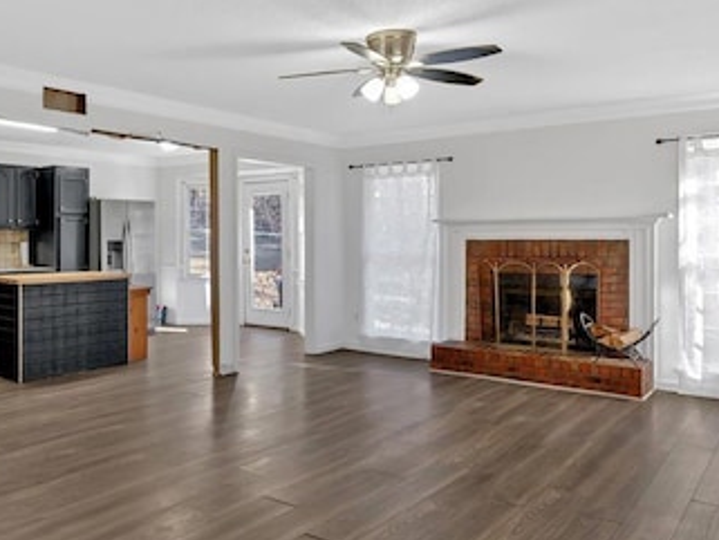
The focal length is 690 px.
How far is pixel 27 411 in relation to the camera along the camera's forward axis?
4942 millimetres

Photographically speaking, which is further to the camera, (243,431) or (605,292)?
(605,292)

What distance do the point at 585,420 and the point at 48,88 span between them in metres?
4.62

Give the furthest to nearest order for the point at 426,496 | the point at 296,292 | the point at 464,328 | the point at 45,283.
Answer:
the point at 296,292
the point at 464,328
the point at 45,283
the point at 426,496

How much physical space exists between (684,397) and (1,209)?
23.9 feet

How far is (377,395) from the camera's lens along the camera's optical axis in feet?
19.5

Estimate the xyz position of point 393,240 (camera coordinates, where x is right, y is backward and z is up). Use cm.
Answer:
(31, -770, 32)

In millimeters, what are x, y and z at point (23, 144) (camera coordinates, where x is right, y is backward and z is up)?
(-4256, -8034, 1594)

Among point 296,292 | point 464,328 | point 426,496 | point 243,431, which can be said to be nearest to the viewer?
point 426,496

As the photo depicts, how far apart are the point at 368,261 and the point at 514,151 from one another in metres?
1.92

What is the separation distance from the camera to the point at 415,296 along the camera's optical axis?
762 cm

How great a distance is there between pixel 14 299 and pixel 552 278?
506 cm

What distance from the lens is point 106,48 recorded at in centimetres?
405

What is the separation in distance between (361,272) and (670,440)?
3.74 metres

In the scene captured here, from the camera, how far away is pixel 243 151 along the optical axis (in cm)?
666

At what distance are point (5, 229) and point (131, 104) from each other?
3.97 metres

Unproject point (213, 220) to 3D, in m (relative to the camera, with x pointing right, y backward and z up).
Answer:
(-1.41, -6.45, 0.47)

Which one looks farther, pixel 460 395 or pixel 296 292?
pixel 296 292

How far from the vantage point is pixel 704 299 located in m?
6.32

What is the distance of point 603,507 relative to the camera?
12.3ft

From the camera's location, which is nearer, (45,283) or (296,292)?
(45,283)

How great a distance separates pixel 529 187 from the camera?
708 cm

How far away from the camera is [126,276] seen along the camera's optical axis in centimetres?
691
